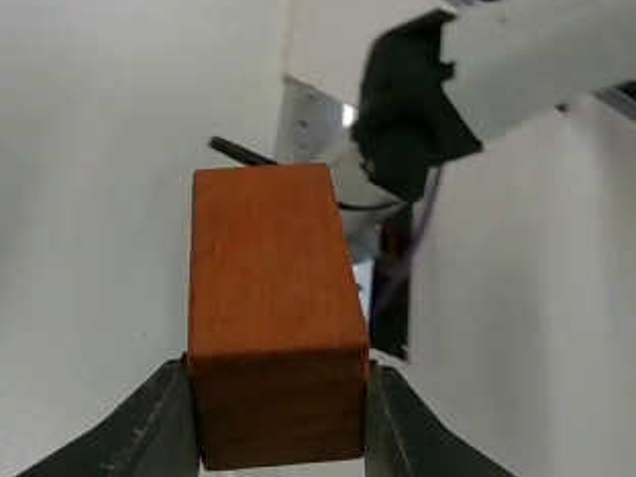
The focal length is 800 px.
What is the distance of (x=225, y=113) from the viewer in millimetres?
586

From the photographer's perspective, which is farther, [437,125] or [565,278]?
[565,278]

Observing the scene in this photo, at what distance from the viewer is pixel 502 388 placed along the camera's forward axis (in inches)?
23.98

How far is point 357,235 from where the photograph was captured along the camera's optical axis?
21.96 inches

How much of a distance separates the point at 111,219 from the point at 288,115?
0.179 m

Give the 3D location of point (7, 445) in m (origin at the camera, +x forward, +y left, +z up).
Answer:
(0.401, 0.159, -0.106)

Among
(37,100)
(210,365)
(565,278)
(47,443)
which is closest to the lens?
(210,365)

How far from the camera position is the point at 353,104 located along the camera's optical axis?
65.8 centimetres

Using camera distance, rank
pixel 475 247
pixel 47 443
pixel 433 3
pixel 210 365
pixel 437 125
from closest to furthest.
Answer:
pixel 210 365 → pixel 47 443 → pixel 437 125 → pixel 475 247 → pixel 433 3

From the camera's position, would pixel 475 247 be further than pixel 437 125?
Yes

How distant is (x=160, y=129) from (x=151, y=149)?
0.019m

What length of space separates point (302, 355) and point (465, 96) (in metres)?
0.341

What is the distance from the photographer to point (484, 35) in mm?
439

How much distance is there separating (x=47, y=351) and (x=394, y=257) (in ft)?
0.892

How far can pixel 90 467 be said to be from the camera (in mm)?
93

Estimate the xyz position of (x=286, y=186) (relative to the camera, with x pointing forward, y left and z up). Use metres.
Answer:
(0.167, 0.007, 0.011)

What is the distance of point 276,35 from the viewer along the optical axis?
0.653m

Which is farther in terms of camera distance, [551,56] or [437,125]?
[437,125]

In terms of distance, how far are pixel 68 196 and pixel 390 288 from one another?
0.236 metres

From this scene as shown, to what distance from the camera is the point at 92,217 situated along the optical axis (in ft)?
1.602

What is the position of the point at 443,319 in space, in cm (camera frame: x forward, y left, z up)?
(60.7, -9.6, -6.2)

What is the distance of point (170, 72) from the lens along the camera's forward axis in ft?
1.883

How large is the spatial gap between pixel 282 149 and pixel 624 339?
1.202 ft
